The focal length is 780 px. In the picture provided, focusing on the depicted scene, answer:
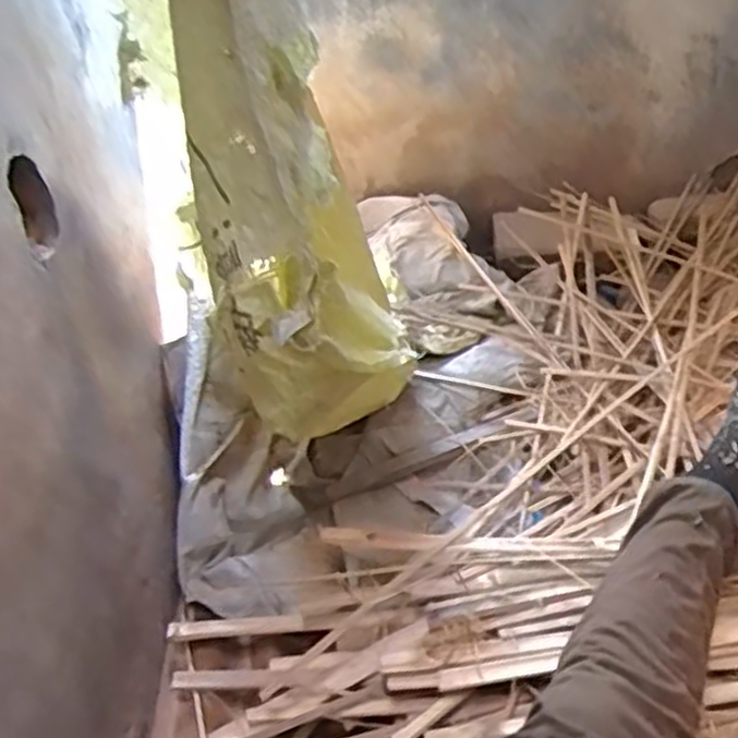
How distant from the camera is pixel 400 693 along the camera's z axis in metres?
0.855

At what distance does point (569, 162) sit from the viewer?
1.488 m

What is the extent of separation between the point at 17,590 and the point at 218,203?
0.369 m

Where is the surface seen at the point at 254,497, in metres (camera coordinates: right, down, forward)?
(-0.146, 0.166, 1.068)

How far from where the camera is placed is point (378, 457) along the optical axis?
1106 millimetres

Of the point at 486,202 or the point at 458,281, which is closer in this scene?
the point at 458,281

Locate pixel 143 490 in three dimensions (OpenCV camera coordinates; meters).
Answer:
(-0.259, 0.138, 0.965)

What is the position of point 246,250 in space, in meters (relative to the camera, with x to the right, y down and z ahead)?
(-0.115, -0.115, 0.756)

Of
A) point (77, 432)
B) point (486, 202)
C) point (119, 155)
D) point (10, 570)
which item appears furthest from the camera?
point (486, 202)

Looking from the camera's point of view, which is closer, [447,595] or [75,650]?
[75,650]

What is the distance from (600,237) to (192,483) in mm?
783

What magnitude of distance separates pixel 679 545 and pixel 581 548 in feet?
0.496

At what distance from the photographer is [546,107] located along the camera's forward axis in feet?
4.619

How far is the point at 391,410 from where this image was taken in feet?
3.794

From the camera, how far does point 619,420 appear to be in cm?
108.0

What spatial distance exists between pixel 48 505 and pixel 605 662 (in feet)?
1.648

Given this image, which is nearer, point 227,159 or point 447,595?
point 227,159

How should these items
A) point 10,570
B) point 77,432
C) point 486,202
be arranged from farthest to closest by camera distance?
point 486,202 > point 77,432 > point 10,570

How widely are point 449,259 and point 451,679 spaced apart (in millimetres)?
742

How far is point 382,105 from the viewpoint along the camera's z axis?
142.3 cm

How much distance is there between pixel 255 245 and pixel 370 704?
49.1 centimetres

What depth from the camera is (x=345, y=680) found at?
2.860 ft

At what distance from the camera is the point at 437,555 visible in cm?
91.4
